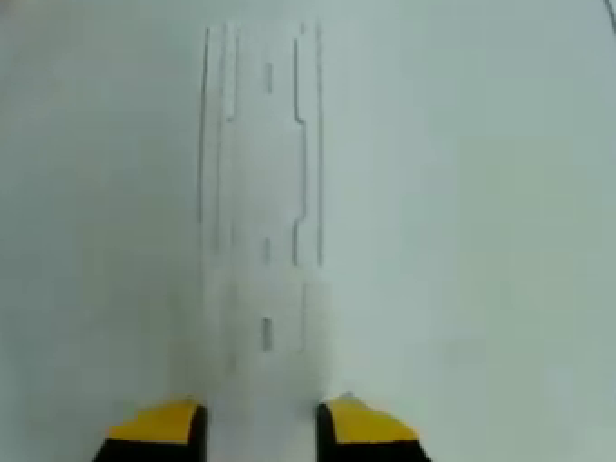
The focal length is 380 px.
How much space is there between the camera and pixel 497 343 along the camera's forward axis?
0.138 metres

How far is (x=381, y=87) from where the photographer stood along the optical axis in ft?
0.417

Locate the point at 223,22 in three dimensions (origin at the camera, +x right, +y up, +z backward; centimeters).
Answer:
(-2.8, 7.3, -11.8)

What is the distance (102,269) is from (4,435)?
3.79 inches

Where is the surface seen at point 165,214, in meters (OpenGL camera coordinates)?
(-0.045, 0.005, -0.117)

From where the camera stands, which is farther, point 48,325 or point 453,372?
point 453,372

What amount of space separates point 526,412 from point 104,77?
0.735ft

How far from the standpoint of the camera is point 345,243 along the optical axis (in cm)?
12.6

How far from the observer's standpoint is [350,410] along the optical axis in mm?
100

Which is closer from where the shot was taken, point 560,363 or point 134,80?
point 134,80

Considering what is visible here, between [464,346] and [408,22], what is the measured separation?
0.126 m

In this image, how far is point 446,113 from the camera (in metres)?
0.131

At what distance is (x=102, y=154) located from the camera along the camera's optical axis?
0.370 ft

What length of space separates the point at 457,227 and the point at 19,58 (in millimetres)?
179

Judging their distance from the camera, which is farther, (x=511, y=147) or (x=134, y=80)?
(x=511, y=147)

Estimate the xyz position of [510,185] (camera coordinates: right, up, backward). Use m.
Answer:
(0.081, 0.017, -0.136)

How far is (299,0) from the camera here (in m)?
0.122

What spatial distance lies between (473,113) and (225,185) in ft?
0.318

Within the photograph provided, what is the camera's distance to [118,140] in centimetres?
11.3

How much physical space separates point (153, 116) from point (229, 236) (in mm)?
48

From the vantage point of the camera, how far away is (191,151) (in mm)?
118
